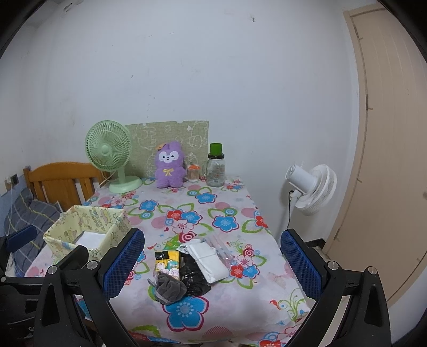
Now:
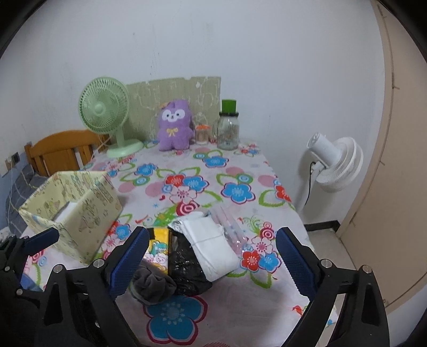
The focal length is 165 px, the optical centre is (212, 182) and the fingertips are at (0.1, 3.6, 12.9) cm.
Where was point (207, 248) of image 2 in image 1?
[206, 262]
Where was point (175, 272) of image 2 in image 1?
[185, 280]
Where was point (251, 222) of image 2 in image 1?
[236, 245]
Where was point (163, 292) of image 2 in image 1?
[179, 293]
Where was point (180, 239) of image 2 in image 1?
[186, 258]
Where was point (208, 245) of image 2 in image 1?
[206, 260]
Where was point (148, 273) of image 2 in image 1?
[168, 280]
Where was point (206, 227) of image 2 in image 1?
[204, 248]
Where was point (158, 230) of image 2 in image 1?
[171, 252]
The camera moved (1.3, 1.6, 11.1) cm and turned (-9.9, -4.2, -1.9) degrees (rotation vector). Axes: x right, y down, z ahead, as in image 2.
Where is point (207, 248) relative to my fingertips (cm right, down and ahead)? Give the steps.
Same point in image 1: (206, 262)
Lens distortion: too large to triangulate
Depth ≈ 19.1 cm
Right of the camera ≈ -0.6 cm
Down from the camera ≈ 8.1 cm
Offset = (right, down, depth) - fingertips = (-0.6, 8.1, 19.1) - (0.1, 3.6, 12.9) = (-0.7, 4.5, 6.2) cm
Would closing now pinch that exact spot? no
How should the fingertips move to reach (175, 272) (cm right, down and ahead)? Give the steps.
Same point in image 1: (185, 280)
Lens distortion: too large to triangulate
Depth ≈ 18.6 cm
Right of the camera ≈ -4.7 cm
Down from the camera ≈ 11.6 cm
Offset = (right, down, depth) - fingertips = (-4.7, 11.6, 18.6) - (0.1, 3.6, 12.9) = (-4.8, 8.0, 5.7) cm
Would closing now pinch that exact spot? no
